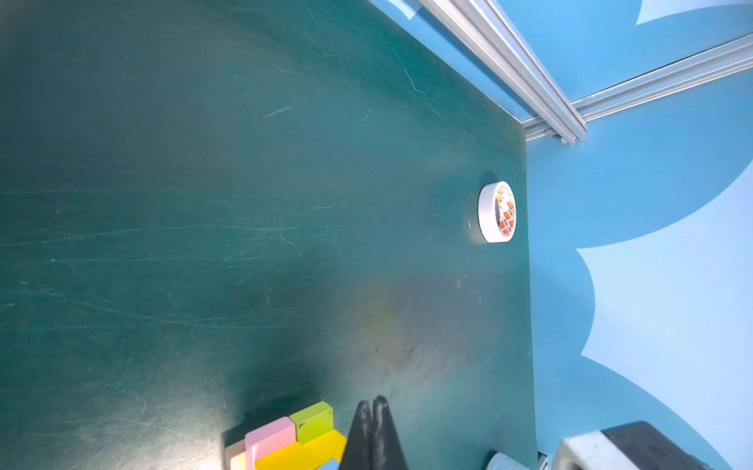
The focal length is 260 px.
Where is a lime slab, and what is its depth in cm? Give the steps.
Pixel: (312, 419)
Opposite edges: (296, 430), (332, 413)
Apparent span = √((332 − 296)² + (430 − 413)²) = 40 px
Real span ≈ 2.8 cm
Distance from the camera = focal length × real span / apparent span = 260 × 2.8 / 40 = 18.2 cm
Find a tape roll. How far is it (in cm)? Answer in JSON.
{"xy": [497, 212], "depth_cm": 43.4}
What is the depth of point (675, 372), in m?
0.48
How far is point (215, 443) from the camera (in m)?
0.17
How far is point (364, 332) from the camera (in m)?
0.26
